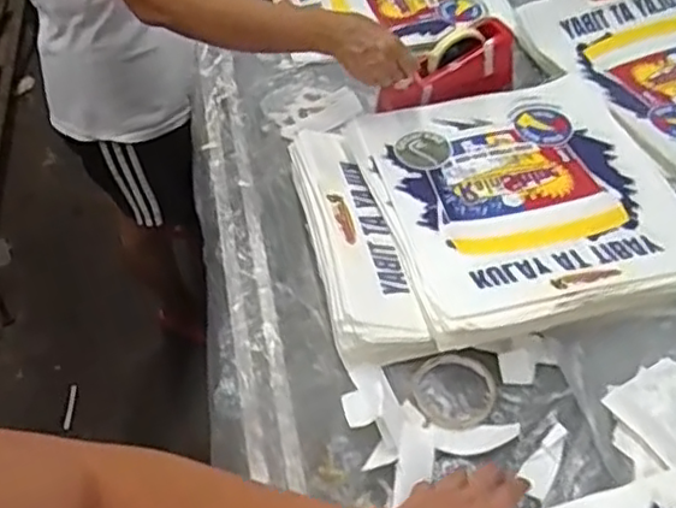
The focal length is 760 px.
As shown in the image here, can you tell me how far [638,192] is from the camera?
912 mm

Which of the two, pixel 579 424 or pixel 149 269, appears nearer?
pixel 579 424

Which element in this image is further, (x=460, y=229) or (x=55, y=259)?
(x=55, y=259)

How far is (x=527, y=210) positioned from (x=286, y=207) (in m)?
0.297

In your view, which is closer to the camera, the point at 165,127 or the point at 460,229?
the point at 460,229

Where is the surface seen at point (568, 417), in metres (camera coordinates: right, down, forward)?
(0.231, 0.163, 0.755)

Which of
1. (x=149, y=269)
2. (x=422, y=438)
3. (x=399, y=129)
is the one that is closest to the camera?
(x=422, y=438)

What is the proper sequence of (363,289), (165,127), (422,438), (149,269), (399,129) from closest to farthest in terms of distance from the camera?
(422,438), (363,289), (399,129), (165,127), (149,269)

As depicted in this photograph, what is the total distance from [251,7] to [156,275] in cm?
93.5

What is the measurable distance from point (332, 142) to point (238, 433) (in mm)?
407

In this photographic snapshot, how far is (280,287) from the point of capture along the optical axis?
2.802 feet

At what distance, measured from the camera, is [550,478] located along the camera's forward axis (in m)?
0.713

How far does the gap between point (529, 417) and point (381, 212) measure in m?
0.290

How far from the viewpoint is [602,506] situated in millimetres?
689

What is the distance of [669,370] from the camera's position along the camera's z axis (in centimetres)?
78.4

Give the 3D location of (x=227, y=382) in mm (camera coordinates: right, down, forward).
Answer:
(-113, 132, 782)

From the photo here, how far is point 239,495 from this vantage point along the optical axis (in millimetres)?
462

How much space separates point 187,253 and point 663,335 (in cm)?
110.8

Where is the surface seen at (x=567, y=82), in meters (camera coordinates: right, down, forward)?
(0.320, -0.239, 1.051)

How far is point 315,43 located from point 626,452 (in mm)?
583

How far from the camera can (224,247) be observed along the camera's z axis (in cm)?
90.5

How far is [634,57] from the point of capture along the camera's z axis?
1114 millimetres

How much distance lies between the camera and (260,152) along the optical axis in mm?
1027
